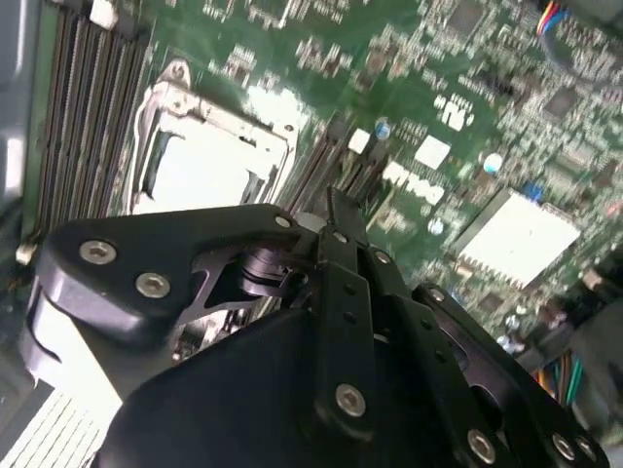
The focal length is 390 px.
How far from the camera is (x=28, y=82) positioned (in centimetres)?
18.0

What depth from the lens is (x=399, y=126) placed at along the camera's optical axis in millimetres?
181

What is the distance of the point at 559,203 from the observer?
19.4 centimetres

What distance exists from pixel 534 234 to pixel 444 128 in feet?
0.241

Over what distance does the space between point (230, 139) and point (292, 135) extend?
30mm

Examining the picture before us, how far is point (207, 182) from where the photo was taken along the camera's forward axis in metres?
0.196

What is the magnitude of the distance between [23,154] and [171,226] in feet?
0.556

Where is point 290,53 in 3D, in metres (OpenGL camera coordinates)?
(-0.009, 0.077, -0.167)

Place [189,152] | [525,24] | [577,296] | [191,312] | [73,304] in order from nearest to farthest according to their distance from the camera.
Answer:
[73,304]
[191,312]
[525,24]
[189,152]
[577,296]

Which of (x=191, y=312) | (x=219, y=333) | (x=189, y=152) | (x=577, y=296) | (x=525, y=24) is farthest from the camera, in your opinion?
(x=219, y=333)

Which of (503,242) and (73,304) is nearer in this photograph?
(73,304)

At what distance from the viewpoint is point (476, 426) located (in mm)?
70

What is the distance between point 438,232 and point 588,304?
0.318 ft

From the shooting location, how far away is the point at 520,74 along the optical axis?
165 mm

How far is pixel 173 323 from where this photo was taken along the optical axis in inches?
2.83

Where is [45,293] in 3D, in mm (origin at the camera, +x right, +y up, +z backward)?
(-49, -12, -70)

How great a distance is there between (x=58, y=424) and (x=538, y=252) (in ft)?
0.960

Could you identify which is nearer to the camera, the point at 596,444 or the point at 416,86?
the point at 596,444

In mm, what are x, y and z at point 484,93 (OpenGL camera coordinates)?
(77, 61, -170)

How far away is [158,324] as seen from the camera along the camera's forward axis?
0.069 metres

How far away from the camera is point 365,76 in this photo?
0.170 meters

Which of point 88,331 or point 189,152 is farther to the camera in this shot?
point 189,152

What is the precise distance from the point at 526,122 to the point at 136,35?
17.8cm
